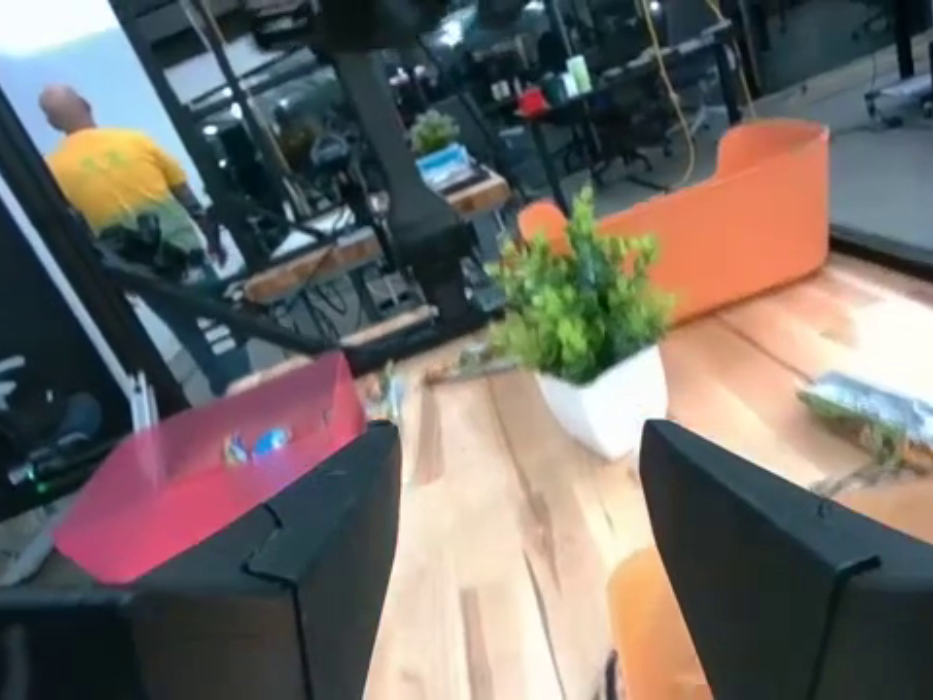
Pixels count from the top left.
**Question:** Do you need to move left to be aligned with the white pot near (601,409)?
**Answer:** No.

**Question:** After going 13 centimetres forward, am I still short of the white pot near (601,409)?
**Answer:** Yes.

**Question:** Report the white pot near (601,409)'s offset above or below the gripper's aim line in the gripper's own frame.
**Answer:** Down 12.8 centimetres.

